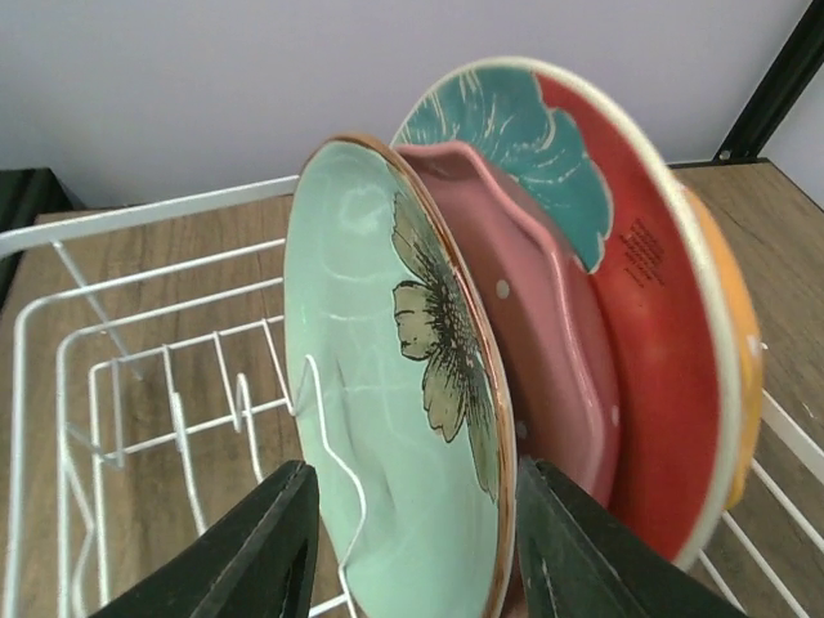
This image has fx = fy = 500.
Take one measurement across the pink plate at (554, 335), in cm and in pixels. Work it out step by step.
True span ~ 11.9 cm
Edge pixels: (463, 143), (610, 497)
Span in the image = sqrt((610 - 463)**2 + (497 - 143)**2) = 383 px
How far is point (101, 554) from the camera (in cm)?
24.9
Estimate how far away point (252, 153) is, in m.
0.470
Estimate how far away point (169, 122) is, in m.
0.431
